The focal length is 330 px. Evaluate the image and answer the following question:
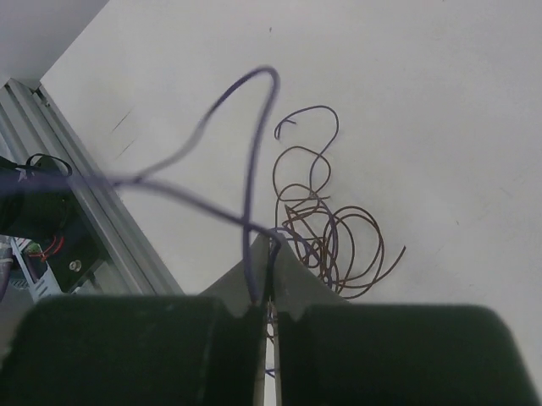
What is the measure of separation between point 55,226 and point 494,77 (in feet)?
1.614

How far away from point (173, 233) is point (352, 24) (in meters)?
0.298

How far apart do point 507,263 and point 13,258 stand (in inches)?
22.53

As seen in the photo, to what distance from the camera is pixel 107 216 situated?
39.6 centimetres

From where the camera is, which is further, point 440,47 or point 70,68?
point 70,68

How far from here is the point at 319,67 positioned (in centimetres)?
35.0

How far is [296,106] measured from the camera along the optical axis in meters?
0.347

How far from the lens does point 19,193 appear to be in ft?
1.168

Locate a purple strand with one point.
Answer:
(255, 136)

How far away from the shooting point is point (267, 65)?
0.374 meters

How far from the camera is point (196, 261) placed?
13.22 inches

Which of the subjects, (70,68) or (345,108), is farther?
(70,68)

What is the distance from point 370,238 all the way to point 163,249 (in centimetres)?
21.5

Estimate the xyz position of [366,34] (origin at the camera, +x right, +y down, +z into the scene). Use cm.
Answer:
(9.7, -17.8, 34.3)

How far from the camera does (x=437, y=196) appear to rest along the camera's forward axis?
0.912 ft

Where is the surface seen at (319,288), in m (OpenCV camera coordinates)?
(0.012, 0.022, 0.086)

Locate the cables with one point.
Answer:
[326, 233]

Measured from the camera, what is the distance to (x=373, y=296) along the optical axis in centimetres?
27.3

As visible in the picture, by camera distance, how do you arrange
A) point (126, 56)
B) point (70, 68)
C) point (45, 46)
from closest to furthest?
point (126, 56)
point (70, 68)
point (45, 46)
